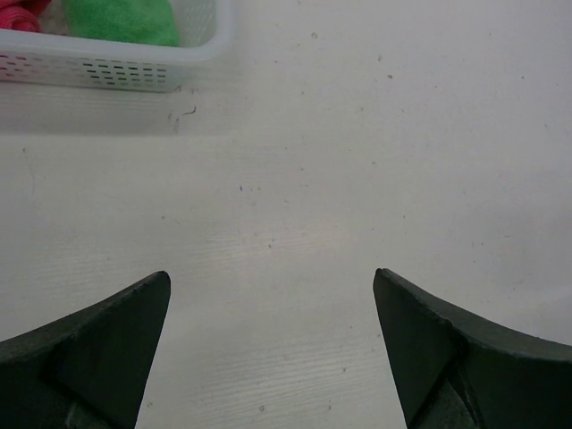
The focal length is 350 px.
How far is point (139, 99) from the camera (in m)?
0.327
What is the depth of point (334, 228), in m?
0.364
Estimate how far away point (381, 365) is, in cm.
34.7
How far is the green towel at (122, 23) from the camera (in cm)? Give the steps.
Actual size ≈ 7.8 cm
Opposite edges: (68, 23), (174, 23)
Size in pixels = 174 - 68 = 106 px
Distance = focal length × actual size / size in pixels = 350 × 7.8 / 106 = 25.8 cm
